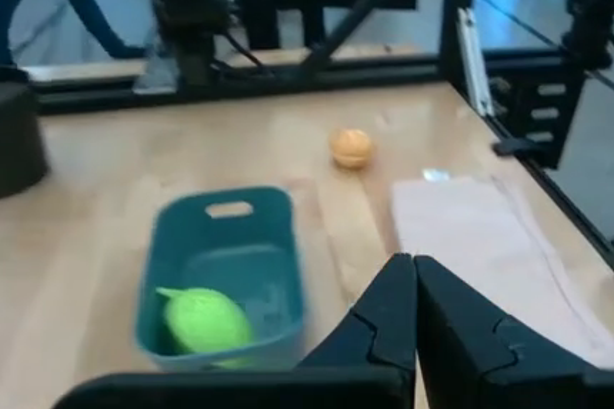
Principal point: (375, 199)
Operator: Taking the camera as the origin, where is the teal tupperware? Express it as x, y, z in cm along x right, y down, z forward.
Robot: -13.0, 4.3, 39.7
